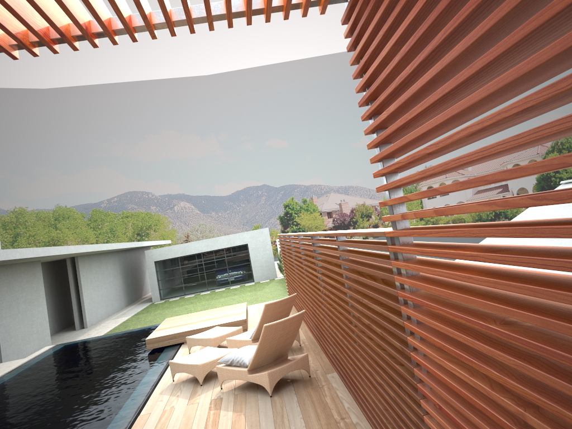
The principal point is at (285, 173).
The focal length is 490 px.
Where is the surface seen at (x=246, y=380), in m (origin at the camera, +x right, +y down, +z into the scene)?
(-0.47, 2.50, 5.94)

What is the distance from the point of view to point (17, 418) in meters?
6.81

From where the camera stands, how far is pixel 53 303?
68.8 feet

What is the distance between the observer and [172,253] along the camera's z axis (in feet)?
87.9

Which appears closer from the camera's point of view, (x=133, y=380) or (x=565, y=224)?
(x=565, y=224)

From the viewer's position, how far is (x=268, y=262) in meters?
27.1

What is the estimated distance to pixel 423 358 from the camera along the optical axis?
2618mm

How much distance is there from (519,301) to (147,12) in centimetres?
221

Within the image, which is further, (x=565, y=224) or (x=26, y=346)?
(x=26, y=346)

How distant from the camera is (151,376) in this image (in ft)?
25.2

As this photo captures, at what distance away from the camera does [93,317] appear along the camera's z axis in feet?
69.5

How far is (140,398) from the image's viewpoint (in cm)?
662

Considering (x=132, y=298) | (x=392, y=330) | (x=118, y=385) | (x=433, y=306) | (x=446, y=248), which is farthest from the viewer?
(x=132, y=298)

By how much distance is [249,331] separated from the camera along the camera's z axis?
327 inches

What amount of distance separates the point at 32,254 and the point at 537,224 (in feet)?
45.6

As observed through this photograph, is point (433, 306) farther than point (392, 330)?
No

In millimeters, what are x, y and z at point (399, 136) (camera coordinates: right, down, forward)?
(589, -193, 2569)

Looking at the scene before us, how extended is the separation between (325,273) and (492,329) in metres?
3.85

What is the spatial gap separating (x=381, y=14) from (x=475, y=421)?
179 centimetres

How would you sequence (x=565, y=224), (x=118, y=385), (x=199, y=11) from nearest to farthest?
(x=565, y=224), (x=199, y=11), (x=118, y=385)

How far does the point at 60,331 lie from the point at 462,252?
22.6 metres

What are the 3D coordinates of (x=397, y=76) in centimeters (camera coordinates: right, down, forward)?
(54, -47, 239)

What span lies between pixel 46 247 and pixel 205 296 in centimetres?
1130
